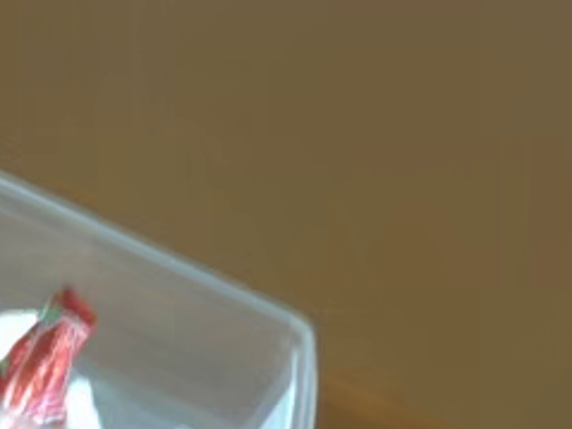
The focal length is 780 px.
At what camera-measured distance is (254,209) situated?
1.984ft

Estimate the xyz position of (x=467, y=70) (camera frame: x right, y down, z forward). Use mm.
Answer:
(131, -102, 558)

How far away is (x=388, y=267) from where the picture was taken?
24.02 inches

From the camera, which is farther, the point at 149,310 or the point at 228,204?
the point at 228,204

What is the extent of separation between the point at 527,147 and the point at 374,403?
23.8 centimetres

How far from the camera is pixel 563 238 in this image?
0.591 m

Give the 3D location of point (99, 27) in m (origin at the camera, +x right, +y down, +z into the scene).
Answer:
(-0.132, -0.132, 0.570)

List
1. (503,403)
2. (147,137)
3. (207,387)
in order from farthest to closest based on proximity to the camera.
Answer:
(503,403) > (147,137) > (207,387)

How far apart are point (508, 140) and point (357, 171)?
114 mm

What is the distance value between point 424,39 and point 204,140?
0.177 metres

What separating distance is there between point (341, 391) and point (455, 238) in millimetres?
155

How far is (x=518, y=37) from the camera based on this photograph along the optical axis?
548 millimetres

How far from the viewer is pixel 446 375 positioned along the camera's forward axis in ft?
2.088

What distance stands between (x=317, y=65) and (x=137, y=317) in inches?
8.81

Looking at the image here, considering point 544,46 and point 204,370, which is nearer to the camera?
point 204,370

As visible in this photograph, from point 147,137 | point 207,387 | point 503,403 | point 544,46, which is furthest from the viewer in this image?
point 503,403

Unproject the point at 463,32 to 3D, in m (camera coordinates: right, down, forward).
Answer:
(0.125, -0.128, 0.550)

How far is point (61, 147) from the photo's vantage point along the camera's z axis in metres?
0.601

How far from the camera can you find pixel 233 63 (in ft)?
1.870

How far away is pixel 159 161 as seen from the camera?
599mm

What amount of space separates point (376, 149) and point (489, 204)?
0.096 metres

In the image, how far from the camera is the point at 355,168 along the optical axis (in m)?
0.588

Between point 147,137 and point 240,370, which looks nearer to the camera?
point 240,370
